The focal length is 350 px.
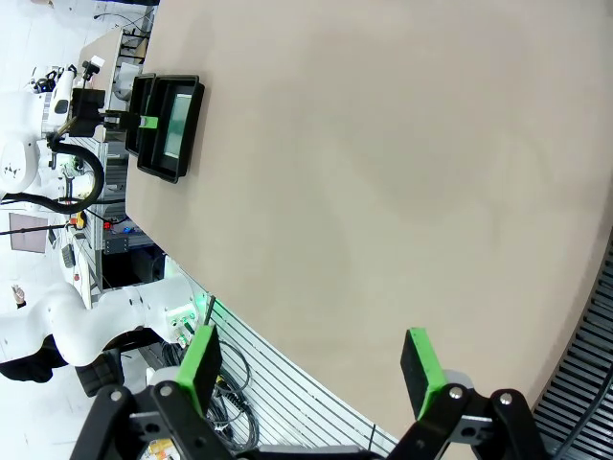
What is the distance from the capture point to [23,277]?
2299mm

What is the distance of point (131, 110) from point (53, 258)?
8.588ft

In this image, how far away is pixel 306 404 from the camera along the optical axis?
651mm

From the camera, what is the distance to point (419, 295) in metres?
0.330

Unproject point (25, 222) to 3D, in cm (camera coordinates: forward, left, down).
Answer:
(202.6, 219.4, -12.2)

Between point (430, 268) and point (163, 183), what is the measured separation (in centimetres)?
56.2

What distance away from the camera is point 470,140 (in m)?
0.280

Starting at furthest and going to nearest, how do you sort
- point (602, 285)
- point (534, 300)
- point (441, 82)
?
point (441, 82) → point (534, 300) → point (602, 285)

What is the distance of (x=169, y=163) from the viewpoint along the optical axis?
0.628 metres

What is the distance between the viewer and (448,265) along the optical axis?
30.8cm

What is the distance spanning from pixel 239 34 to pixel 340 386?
0.535 meters

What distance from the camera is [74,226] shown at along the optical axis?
71.64 inches

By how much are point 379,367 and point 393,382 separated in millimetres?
24

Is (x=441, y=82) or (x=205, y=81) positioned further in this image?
(x=205, y=81)

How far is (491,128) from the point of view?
26.5 centimetres

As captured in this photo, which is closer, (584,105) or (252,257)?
(584,105)

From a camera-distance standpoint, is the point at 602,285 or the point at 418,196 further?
the point at 418,196

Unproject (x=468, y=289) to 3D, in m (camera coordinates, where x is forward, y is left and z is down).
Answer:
(0.296, -0.152, 0.048)

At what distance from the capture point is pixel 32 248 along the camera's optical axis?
2.251m

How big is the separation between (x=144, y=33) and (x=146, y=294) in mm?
3146

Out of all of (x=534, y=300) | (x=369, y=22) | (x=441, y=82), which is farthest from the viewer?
(x=369, y=22)

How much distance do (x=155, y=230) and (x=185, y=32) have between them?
0.431 m

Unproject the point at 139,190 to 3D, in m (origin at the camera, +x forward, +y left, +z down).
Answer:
(0.756, 0.405, -0.117)
